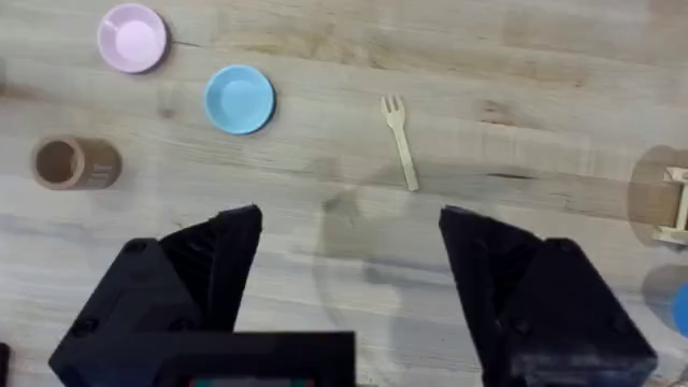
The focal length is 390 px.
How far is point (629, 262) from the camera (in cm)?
46.2
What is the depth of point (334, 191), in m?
0.46
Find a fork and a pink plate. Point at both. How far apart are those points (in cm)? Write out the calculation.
Fork: pixel (400, 140), depth ≈ 45.7 cm
Pink plate: pixel (132, 37), depth ≈ 45.6 cm
Difference in the image plane ≈ 33.3 cm
Depth difference = 45.7 - 45.6 = 0.1 cm
Straight-line distance = sqrt(difference in the image plane^2 + depth difference^2) = sqrt(33.3^2 + 0.1^2) = 33.3 cm
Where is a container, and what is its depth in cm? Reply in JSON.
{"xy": [74, 162], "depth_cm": 43.3}
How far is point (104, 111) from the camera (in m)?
0.46
